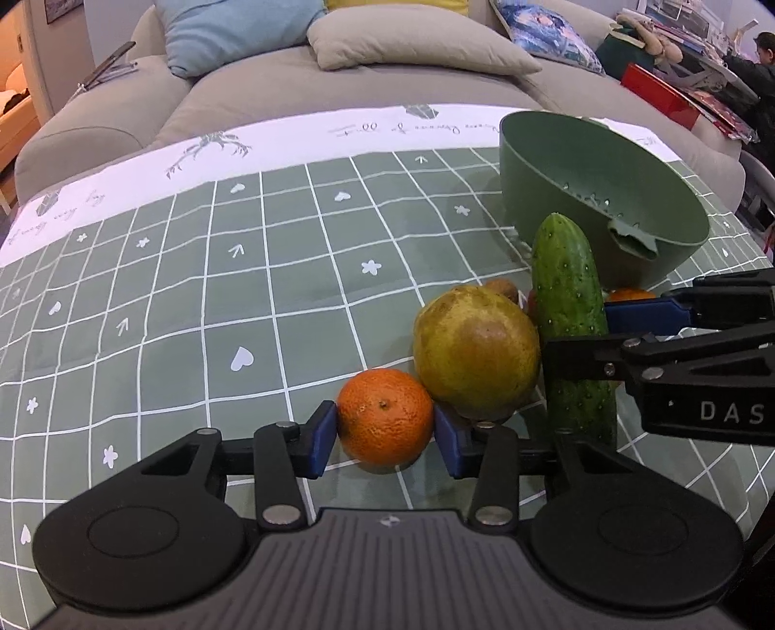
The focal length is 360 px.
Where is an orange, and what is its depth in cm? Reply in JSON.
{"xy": [386, 418], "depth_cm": 14.2}
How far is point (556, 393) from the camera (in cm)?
15.8
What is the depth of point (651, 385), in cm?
8.3
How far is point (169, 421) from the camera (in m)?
0.176
